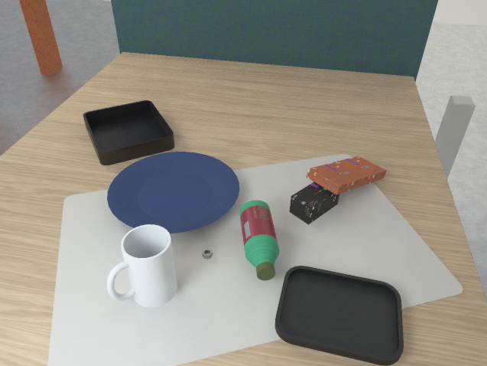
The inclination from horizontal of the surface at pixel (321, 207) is 89°.
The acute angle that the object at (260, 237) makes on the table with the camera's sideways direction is 84°.
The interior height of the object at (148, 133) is 32 mm.
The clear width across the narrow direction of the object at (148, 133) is 170 mm.
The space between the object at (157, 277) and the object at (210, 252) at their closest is 64 mm.
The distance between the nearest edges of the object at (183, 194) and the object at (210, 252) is 42 mm.
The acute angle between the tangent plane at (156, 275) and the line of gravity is 0°.
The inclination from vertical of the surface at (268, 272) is 1°.
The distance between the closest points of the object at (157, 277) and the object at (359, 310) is 165 mm.
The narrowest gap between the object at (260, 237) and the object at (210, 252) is 57 mm.
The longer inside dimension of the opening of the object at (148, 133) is 200 mm.
